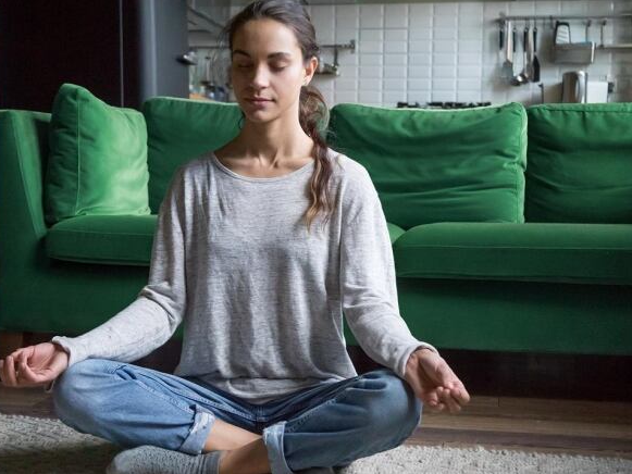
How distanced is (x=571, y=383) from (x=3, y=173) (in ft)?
5.40

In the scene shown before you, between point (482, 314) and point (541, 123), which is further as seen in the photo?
point (541, 123)

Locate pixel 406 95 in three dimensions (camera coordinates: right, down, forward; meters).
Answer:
(0.58, -0.92, 6.30)

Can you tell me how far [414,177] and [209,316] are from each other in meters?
1.44

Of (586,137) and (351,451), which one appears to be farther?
(586,137)

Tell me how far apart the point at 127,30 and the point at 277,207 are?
2956mm

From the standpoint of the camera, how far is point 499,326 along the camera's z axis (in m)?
2.40

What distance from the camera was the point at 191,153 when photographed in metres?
3.00

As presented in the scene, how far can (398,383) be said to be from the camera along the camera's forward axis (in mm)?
1437

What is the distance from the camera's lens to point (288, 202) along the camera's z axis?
162 centimetres

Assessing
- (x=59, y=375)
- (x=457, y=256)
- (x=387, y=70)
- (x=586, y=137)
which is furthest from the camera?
(x=387, y=70)

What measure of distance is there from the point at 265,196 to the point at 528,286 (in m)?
1.00

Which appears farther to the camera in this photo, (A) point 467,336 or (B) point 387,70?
(B) point 387,70

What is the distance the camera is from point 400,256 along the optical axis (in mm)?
2412

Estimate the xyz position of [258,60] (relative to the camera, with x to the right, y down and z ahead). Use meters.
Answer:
(-0.09, -0.28, 1.56)

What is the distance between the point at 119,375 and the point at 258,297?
0.26m

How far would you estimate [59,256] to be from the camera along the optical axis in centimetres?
258

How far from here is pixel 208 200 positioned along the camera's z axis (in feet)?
5.37

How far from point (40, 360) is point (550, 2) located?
5330mm

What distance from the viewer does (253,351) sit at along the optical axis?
1608 millimetres

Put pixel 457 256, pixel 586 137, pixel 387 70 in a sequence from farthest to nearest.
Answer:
pixel 387 70, pixel 586 137, pixel 457 256

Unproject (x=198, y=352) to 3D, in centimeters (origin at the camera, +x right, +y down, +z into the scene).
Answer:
(-20, 20, 164)

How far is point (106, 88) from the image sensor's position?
4.35 metres
